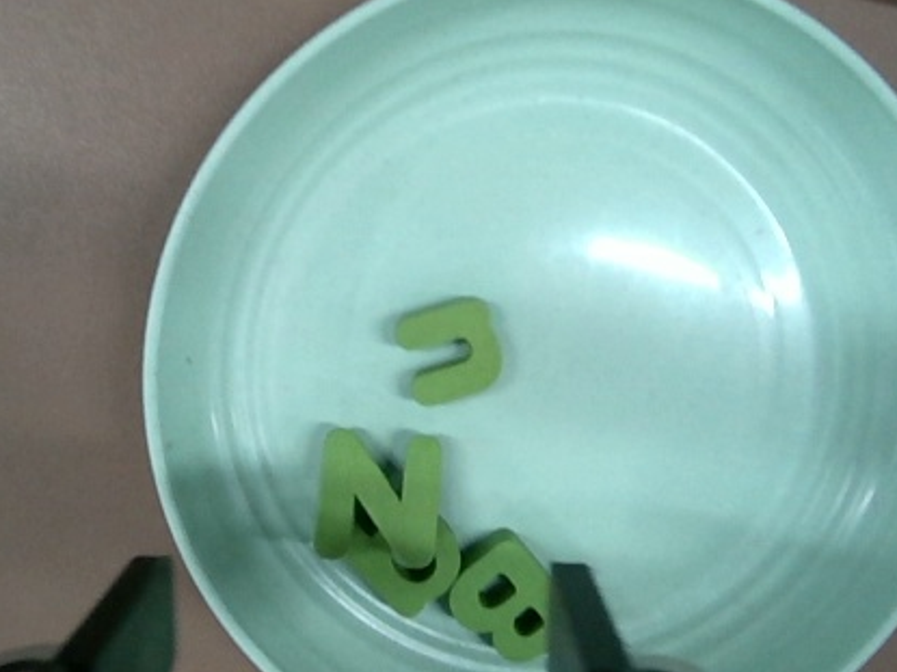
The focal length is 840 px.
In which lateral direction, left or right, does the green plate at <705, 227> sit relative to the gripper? right
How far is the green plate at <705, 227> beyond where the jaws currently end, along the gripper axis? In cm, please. 5.7 cm
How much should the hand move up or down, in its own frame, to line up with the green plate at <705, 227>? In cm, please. up: 7.6 cm
